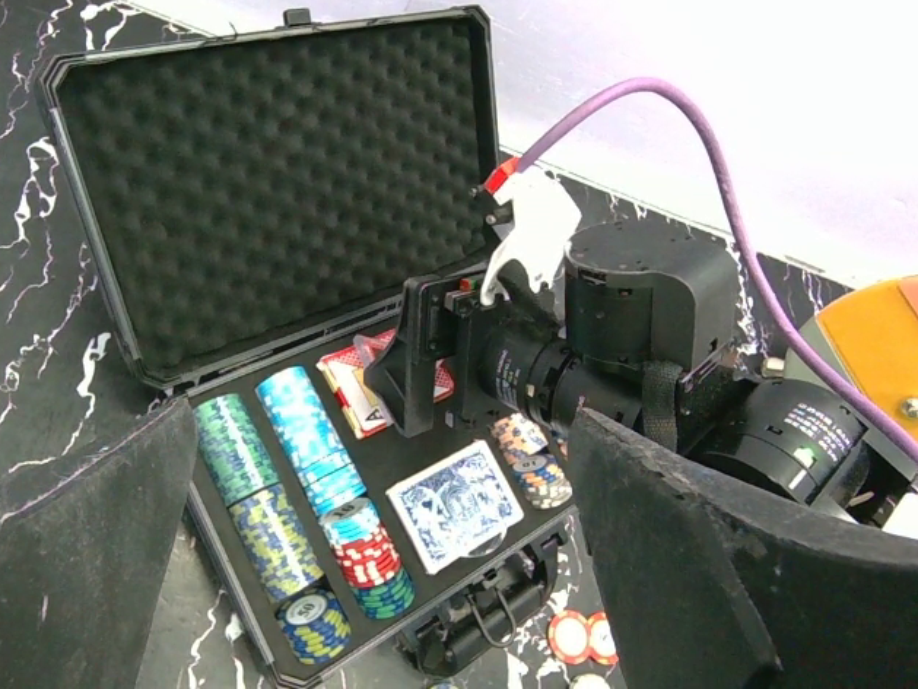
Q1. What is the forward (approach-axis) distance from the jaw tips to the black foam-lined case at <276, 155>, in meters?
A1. 0.310 m.

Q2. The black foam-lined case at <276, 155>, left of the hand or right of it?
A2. For the black foam-lined case at <276, 155>, it's left.

